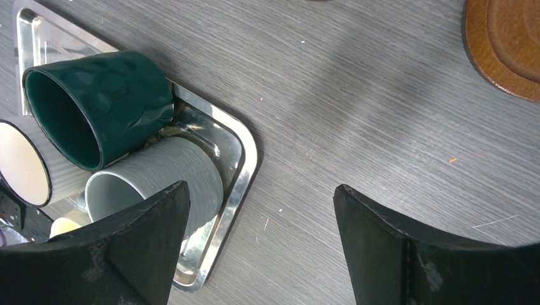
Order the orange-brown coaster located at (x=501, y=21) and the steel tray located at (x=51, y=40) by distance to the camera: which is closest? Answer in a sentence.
Of the orange-brown coaster located at (x=501, y=21) and the steel tray located at (x=51, y=40), nearest the camera position is the orange-brown coaster.
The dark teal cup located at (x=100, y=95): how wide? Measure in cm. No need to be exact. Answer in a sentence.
To grasp the dark teal cup located at (x=100, y=95), the gripper must open about 12 cm.
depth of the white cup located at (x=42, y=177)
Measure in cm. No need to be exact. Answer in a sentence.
The distance from the camera to the white cup located at (x=42, y=177) is 24 cm.
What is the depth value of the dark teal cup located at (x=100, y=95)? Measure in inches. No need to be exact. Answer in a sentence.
The distance between the lens and the dark teal cup located at (x=100, y=95) is 8 in.
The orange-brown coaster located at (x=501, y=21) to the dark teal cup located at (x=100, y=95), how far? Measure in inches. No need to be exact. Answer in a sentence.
The Euclidean distance from the orange-brown coaster located at (x=501, y=21) to the dark teal cup located at (x=100, y=95) measures 10 in.
